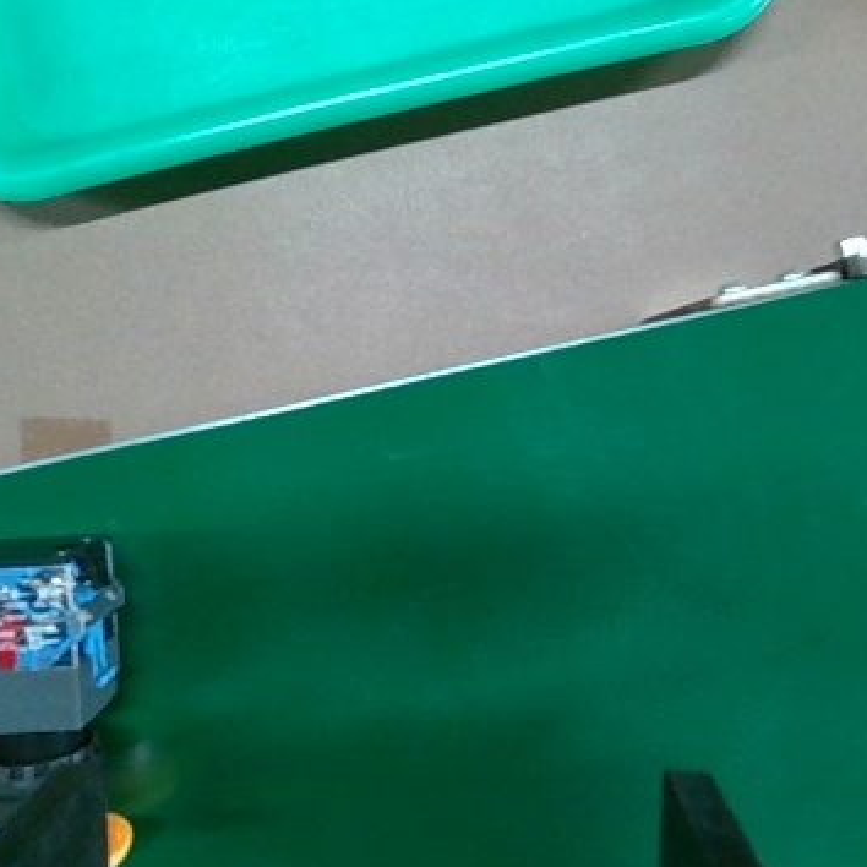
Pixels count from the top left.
### Which way, right or left, should you tell someone standing in front of the camera and facing it to turn so the green tray seen at (135, 15) is straight ahead?
Right.

### The green tray seen at (135, 15) would end up on which side, left or right, if the picture were turned through 360°?
Left.

